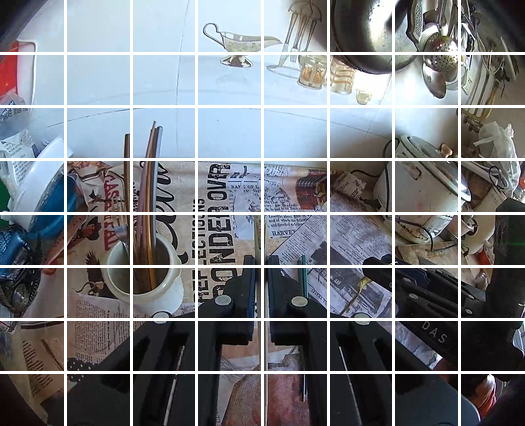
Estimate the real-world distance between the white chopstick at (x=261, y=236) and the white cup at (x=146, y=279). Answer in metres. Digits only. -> 0.180
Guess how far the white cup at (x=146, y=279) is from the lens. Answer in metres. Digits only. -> 0.210
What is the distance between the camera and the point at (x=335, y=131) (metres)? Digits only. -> 0.421
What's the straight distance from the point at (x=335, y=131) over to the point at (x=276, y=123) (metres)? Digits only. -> 0.147
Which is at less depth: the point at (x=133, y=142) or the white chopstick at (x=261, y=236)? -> white chopstick at (x=261, y=236)
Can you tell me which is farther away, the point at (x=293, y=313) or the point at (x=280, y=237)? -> point at (x=280, y=237)
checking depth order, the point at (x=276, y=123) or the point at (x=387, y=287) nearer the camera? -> point at (x=387, y=287)
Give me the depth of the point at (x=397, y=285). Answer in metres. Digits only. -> 0.118
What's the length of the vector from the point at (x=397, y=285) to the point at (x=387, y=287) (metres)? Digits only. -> 0.012
